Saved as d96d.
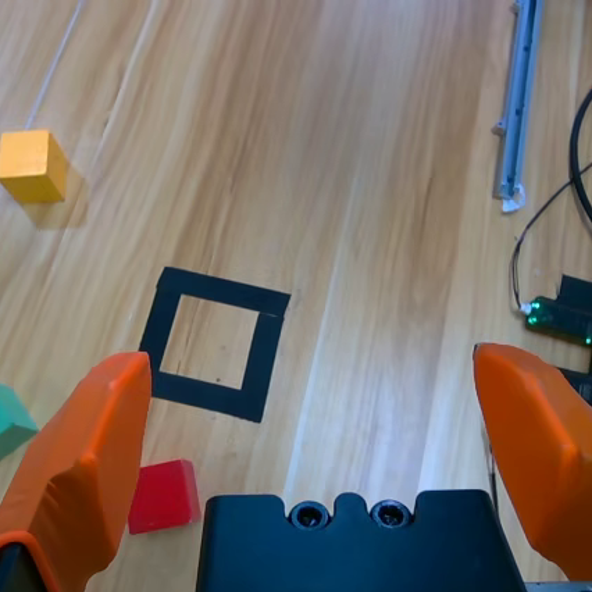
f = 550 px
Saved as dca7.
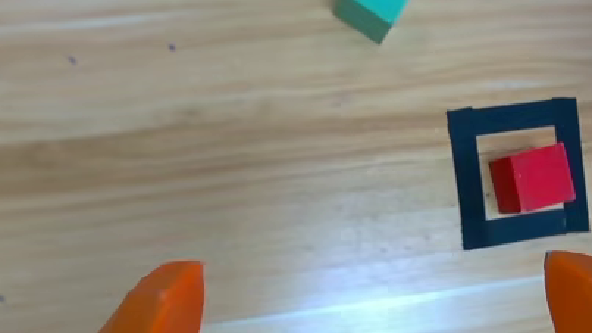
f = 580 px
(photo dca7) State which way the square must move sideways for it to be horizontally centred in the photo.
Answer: left
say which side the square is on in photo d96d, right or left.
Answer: left
